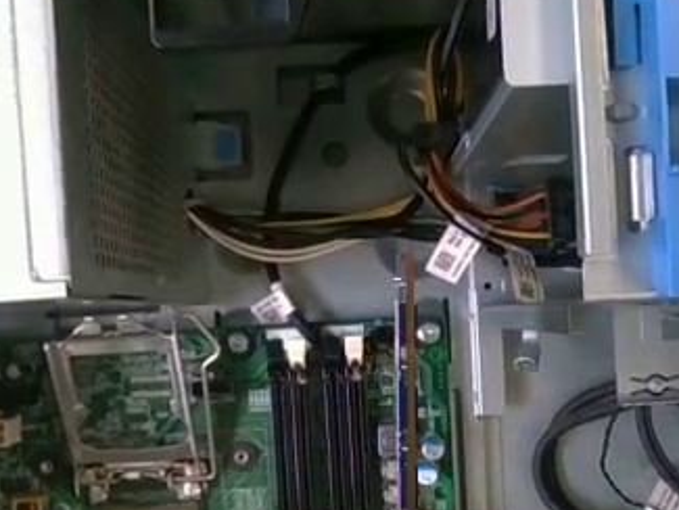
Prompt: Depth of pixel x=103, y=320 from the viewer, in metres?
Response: 0.286 m.

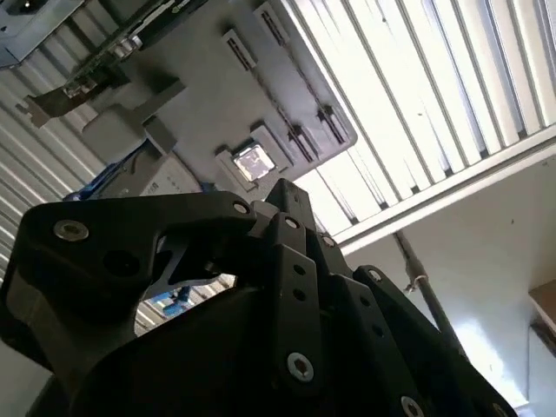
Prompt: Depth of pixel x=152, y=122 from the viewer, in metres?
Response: 0.335 m.

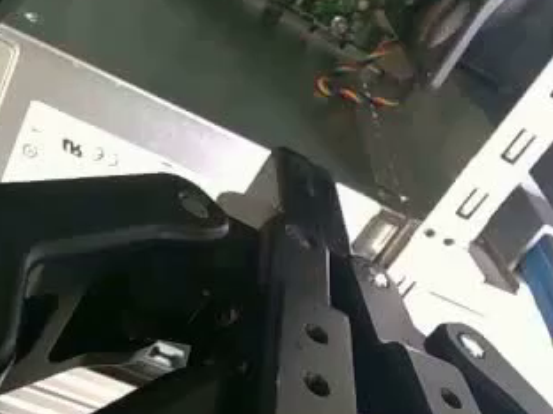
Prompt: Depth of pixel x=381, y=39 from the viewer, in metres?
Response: 0.324 m.

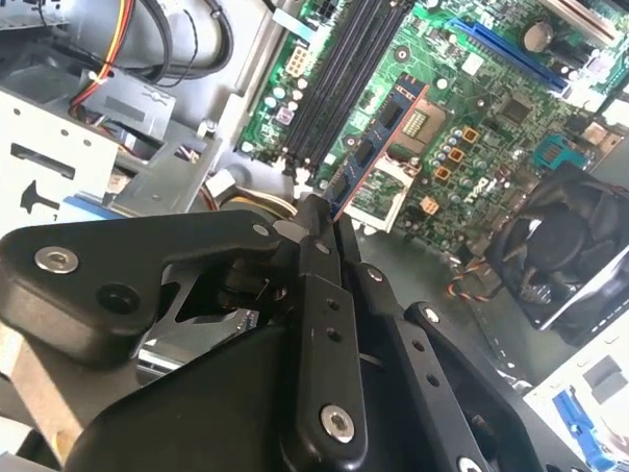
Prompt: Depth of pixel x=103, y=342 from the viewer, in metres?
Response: 0.063 m.

